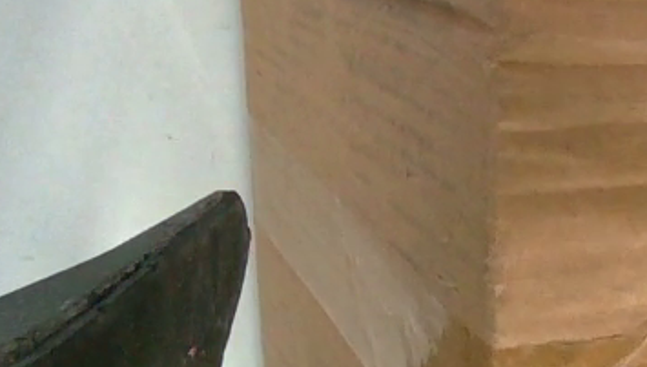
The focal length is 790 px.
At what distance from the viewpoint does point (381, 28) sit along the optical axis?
0.581 feet

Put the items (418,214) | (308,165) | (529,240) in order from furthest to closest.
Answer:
(308,165), (418,214), (529,240)

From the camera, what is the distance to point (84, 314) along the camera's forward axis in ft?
0.321

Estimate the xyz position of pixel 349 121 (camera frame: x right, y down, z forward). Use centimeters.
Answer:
(0.7, -1.6, 20.7)

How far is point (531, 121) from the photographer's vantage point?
0.433 feet

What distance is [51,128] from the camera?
324 millimetres

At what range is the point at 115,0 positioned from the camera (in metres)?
0.315

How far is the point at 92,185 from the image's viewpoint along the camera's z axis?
1.101ft

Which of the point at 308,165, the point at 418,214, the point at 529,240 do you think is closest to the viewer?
the point at 529,240

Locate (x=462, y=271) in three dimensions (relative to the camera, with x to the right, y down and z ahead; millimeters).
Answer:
(27, 17, 150)

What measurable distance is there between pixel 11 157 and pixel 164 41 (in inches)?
2.77

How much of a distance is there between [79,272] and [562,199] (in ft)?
0.258

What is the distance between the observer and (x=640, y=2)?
0.427 ft

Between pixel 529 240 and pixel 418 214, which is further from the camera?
pixel 418 214

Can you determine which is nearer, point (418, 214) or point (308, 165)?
point (418, 214)

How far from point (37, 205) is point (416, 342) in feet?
0.664

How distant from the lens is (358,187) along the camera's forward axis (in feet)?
0.669

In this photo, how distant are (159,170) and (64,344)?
9.85 inches

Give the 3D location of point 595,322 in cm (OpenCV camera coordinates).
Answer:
(5.2, 2.7, 14.7)

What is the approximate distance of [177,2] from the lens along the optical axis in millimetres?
321

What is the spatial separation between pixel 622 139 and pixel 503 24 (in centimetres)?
3.3

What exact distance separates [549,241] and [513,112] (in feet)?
0.086
